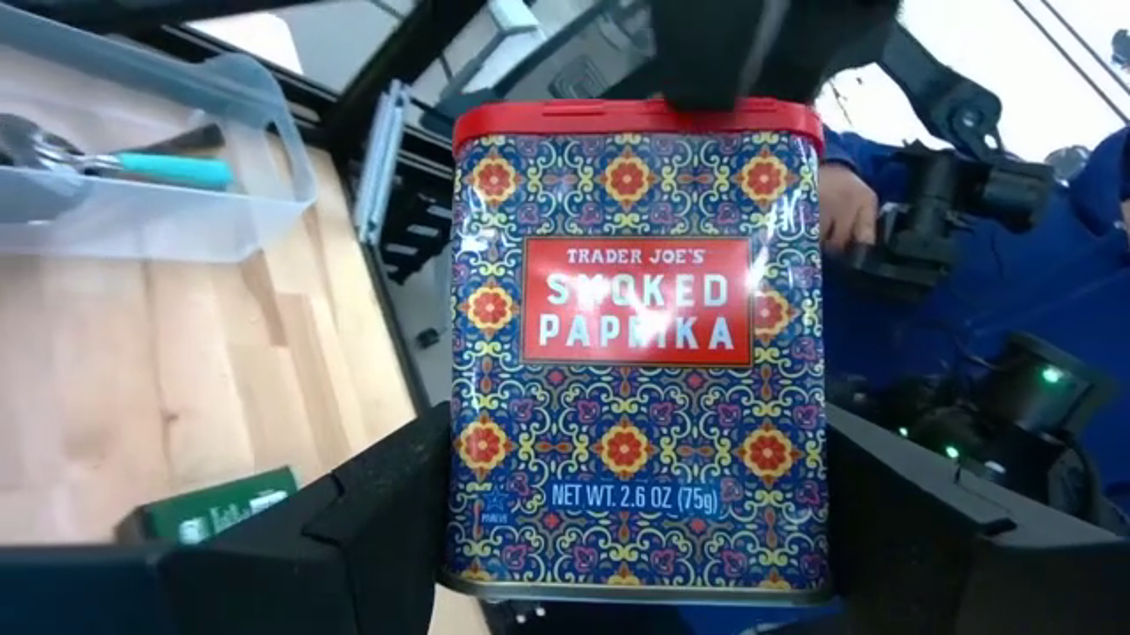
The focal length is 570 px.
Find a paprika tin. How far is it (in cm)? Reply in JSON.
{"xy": [641, 493], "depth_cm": 8.7}
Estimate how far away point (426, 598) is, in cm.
8.2
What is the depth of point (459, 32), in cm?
50.0
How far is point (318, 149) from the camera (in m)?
0.558
